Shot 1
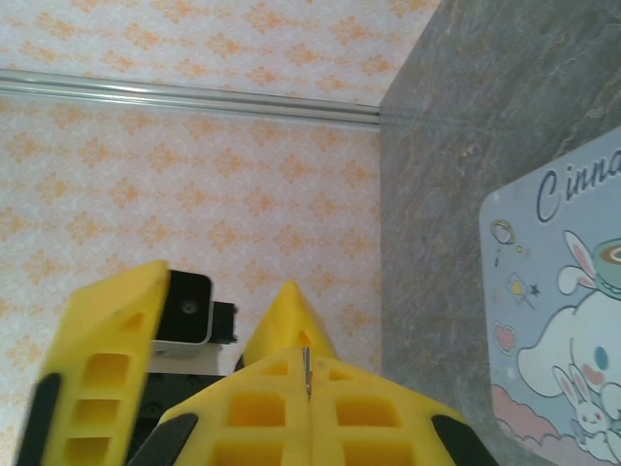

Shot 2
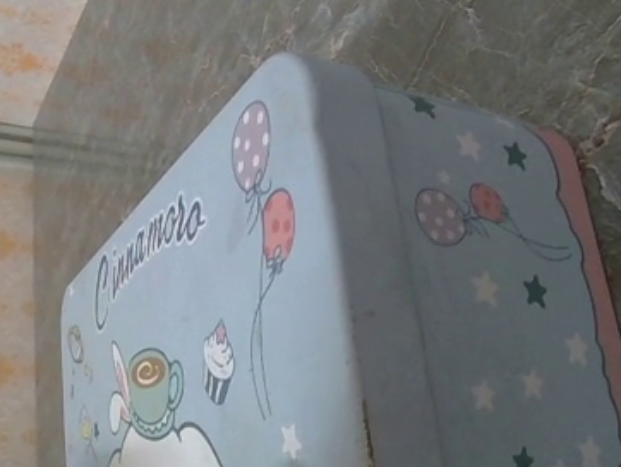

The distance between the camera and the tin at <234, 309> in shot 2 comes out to 13.0 centimeters.
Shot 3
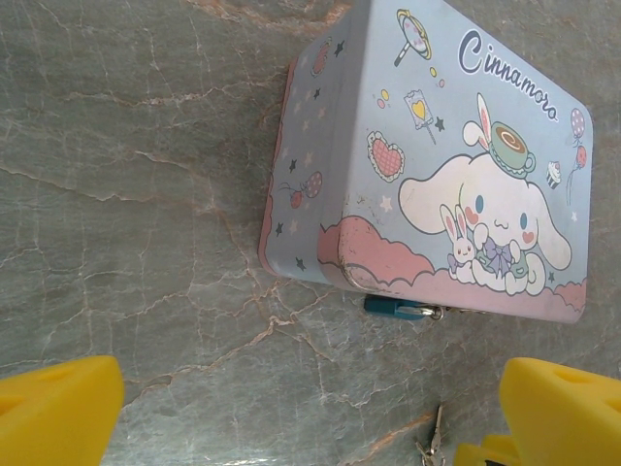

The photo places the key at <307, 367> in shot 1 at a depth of 8.2 centimeters.
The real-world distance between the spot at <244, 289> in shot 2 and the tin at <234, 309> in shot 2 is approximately 0.6 centimeters.
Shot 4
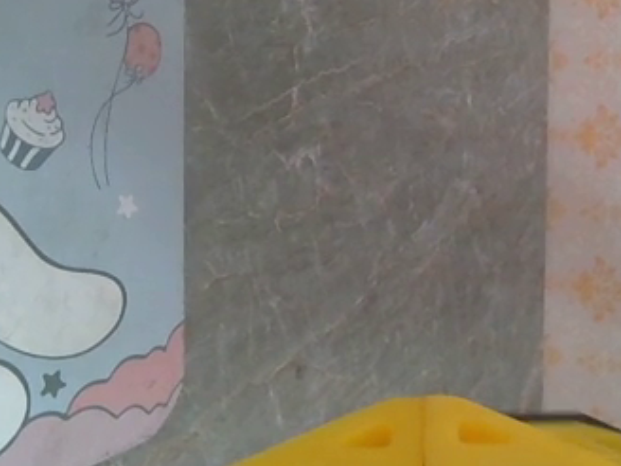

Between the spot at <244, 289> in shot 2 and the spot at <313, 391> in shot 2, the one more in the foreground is the spot at <313, 391> in shot 2.
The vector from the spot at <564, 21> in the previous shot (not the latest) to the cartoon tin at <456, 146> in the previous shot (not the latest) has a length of 33.3 centimeters.
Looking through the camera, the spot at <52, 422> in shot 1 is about 9.7 centimeters away.
